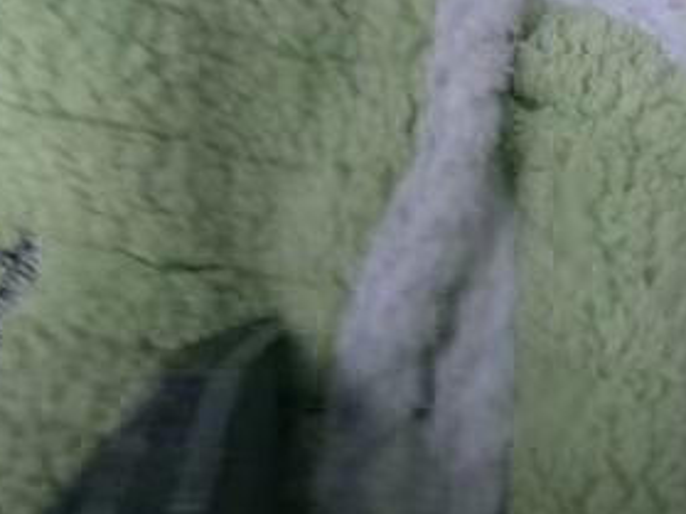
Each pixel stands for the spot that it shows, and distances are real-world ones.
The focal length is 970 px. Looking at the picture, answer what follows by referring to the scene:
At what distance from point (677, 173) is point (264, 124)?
41 mm

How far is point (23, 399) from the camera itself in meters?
0.089

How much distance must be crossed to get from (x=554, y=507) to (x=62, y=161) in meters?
0.056

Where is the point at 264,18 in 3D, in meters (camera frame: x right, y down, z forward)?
(-0.008, -0.024, 0.098)

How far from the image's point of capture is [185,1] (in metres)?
0.097

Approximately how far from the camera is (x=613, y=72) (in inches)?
3.78

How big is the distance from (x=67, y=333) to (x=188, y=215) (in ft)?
0.051

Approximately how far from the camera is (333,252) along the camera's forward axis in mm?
96

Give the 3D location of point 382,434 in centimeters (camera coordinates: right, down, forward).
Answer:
(0.4, 1.6, 9.0)

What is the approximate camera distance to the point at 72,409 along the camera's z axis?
90 millimetres

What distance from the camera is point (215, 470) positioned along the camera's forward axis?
0.072 metres

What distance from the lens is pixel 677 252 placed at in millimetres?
89

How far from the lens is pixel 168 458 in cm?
7.3

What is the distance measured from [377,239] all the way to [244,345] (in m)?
0.017

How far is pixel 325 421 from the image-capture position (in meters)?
0.091

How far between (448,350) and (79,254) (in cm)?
3.6

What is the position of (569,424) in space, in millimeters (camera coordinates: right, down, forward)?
(20, 15, 86)
